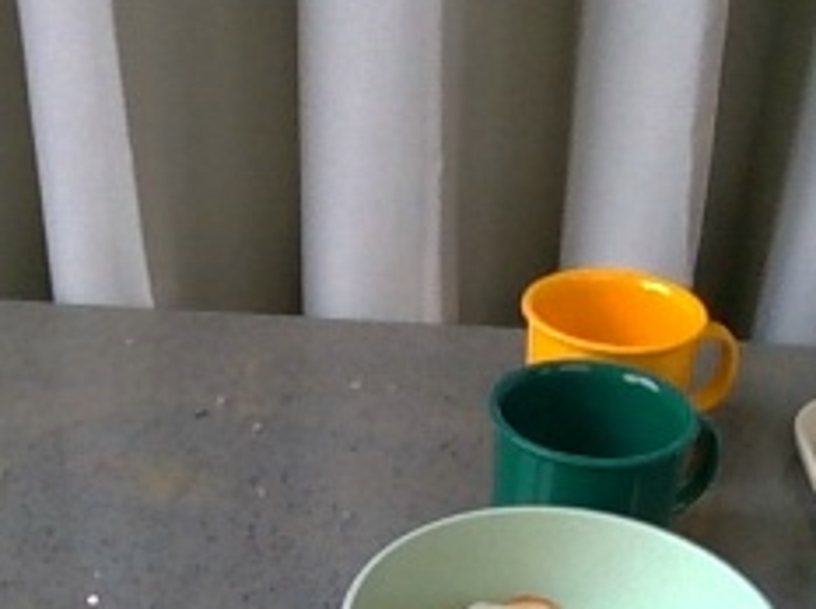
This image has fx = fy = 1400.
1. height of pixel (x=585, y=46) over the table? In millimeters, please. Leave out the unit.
141
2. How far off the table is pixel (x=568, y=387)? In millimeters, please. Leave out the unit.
59
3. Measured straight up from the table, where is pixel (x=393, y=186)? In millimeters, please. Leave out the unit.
75
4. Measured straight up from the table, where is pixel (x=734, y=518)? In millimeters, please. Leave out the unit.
0
